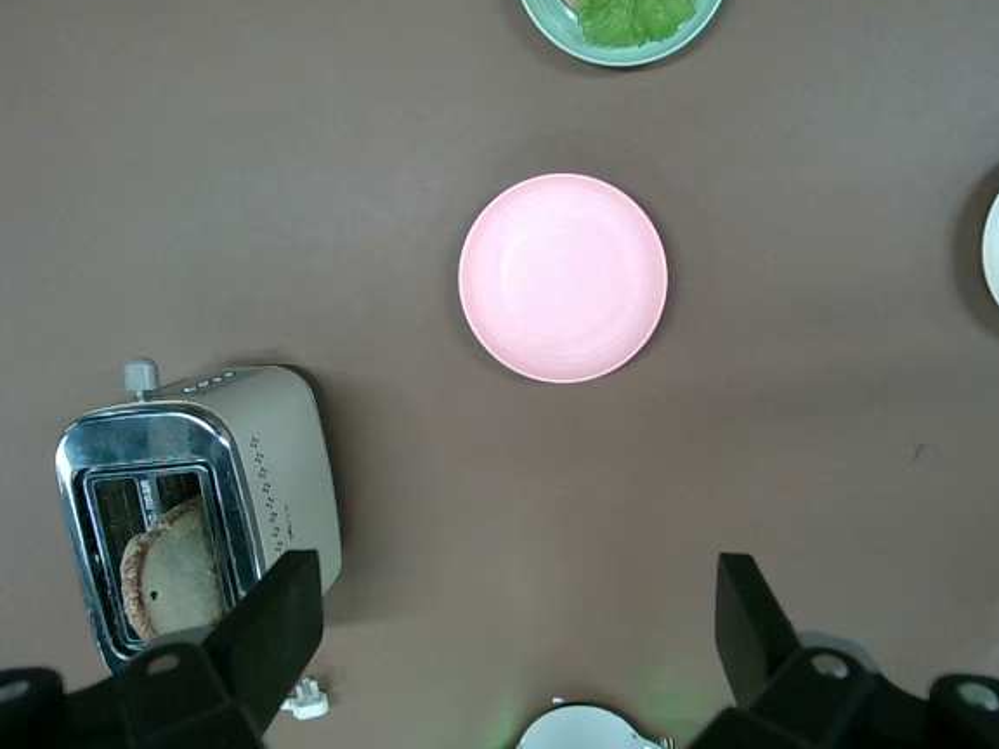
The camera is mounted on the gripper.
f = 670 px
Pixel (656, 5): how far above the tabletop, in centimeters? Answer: about 2.0 cm
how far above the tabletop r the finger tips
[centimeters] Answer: about 51.1 cm
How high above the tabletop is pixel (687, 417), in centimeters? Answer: about 0.0 cm
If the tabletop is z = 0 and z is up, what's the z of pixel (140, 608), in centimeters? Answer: about 22.3 cm
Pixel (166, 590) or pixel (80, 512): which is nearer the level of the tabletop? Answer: pixel (80, 512)
